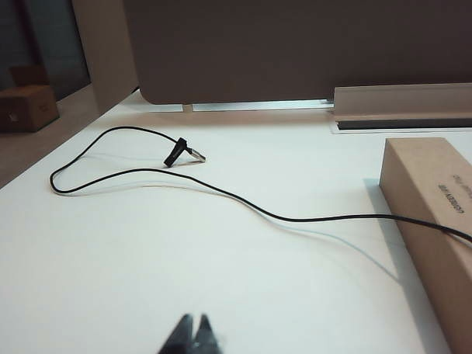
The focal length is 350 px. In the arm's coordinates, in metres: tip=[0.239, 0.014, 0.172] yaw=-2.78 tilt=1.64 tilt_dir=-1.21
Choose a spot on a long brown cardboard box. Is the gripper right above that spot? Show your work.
Long brown cardboard box: at (426, 176)
Spot straight below the gripper: below the image
Gap right in the image ≈ 0.189 m
Gap up in the image ≈ 0.245 m
Image right, in the arm's axes = (cos(yaw), sin(yaw)) = (cos(-2.78), sin(-2.78)) = (-0.935, -0.354)
Image up, in the arm's axes = (-sin(yaw), cos(yaw)) = (0.354, -0.935)
Move = gap right × image right + gap up × image up = 0.189 × (-0.935, -0.354) + 0.245 × (0.354, -0.935) = (-0.090, -0.296) m
New position = tip + move = (0.239, 0.014) + (-0.090, -0.296) = (0.149, -0.282) m
Length of the move = √((-0.090)² + (-0.296)²) = 0.309 m
Lined up (within 0.02 m)? 0.309 ≥ 0.02, so no
